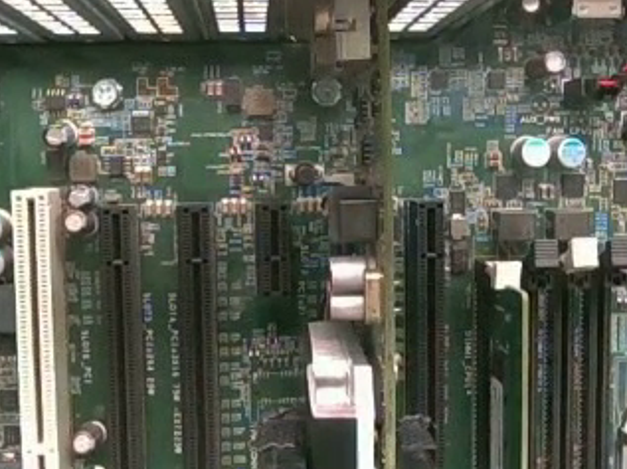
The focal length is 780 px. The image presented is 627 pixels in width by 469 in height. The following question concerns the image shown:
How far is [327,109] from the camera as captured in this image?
0.211 m

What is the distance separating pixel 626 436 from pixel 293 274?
105 millimetres

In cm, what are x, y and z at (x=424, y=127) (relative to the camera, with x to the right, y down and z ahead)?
(3.0, -2.9, 21.2)

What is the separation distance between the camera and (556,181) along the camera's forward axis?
8.52 inches

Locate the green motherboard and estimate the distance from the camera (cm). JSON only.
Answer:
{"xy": [202, 299], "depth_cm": 21.0}

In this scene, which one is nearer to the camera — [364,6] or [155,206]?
[364,6]

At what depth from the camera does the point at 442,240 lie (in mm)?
210

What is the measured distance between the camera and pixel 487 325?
8.41 inches

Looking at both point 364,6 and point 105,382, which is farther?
point 105,382

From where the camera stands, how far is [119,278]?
0.681 feet

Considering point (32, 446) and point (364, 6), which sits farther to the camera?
point (32, 446)

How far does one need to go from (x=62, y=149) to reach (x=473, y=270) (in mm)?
116

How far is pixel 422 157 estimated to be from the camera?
213mm

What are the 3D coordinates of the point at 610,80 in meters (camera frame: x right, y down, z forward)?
(0.077, -0.040, 0.201)

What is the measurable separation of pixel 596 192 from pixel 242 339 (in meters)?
0.106

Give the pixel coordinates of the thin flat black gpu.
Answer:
[351,416]

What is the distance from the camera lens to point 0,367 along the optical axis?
0.210m

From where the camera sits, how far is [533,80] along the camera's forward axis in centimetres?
21.4
